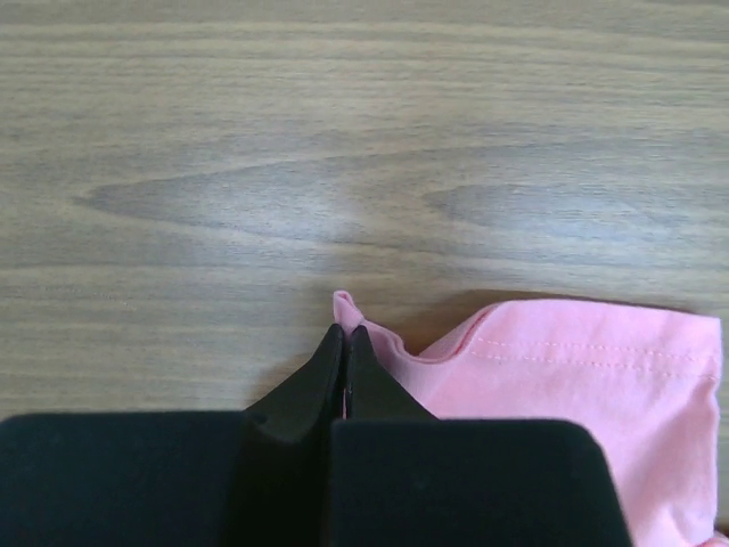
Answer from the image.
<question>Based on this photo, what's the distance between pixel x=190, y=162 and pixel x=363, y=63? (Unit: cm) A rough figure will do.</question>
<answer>7</answer>
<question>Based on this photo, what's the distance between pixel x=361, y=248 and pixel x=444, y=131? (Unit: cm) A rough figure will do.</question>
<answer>5</answer>
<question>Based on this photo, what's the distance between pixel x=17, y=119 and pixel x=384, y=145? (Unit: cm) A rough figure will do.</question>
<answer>13</answer>
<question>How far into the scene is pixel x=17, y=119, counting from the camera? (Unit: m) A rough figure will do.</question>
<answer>0.15</answer>
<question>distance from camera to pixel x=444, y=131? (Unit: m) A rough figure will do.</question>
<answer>0.15</answer>
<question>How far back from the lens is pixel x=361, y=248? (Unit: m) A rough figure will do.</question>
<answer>0.16</answer>
